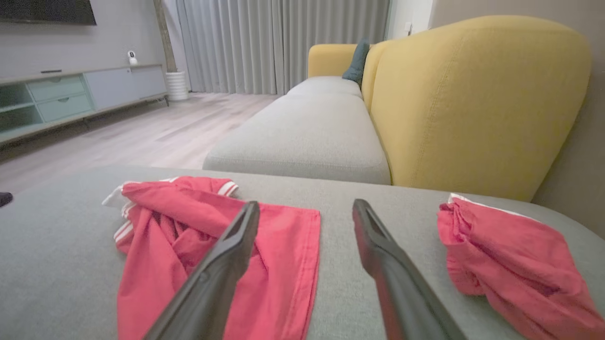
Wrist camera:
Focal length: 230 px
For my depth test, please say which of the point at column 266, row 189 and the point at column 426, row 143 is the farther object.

The point at column 426, row 143

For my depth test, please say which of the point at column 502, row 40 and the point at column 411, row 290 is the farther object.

The point at column 502, row 40

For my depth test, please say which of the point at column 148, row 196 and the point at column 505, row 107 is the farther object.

The point at column 505, row 107

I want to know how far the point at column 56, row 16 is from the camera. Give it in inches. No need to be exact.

Roughly 71 inches

